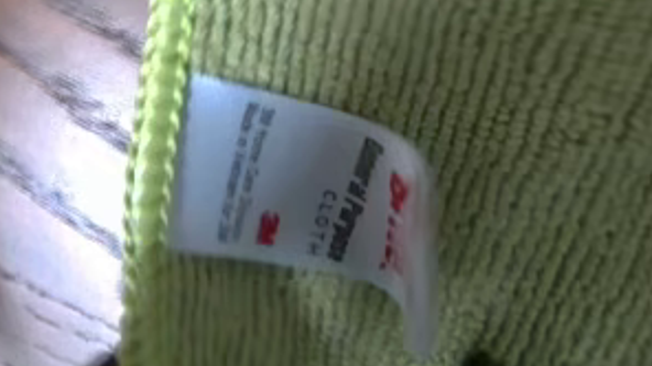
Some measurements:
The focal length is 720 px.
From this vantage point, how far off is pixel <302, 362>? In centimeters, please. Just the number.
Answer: 9.4
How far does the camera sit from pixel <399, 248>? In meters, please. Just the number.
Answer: 0.087
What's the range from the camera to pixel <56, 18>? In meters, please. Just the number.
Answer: 0.089
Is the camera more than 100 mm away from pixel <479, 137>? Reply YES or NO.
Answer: NO
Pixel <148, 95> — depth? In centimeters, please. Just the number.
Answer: 8.4
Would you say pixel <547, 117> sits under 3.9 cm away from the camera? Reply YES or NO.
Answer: NO
